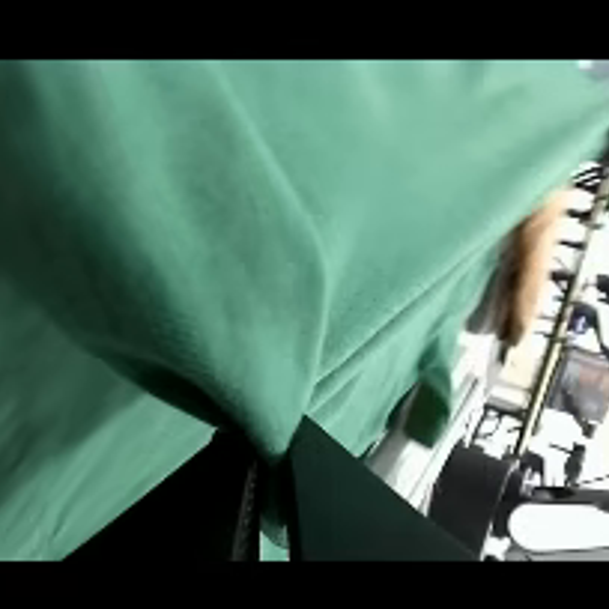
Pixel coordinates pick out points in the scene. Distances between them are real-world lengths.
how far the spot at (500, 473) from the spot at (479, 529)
The segment joining the spot at (500, 473) and the spot at (479, 529) has a length of 6.8 centimetres.

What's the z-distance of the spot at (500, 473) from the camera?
The spot at (500, 473) appears at a camera distance of 82.2 centimetres.

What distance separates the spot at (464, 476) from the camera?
The camera sees the spot at (464, 476) at a depth of 82.8 centimetres.

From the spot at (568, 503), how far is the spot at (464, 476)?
The 3D distance between the spot at (568, 503) and the spot at (464, 476) comes to 11.5 centimetres.

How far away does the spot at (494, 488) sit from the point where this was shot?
The z-distance from the camera to the spot at (494, 488) is 81.0 centimetres.

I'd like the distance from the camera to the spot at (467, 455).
Measured from the camera, the spot at (467, 455) is 84.8 centimetres away.

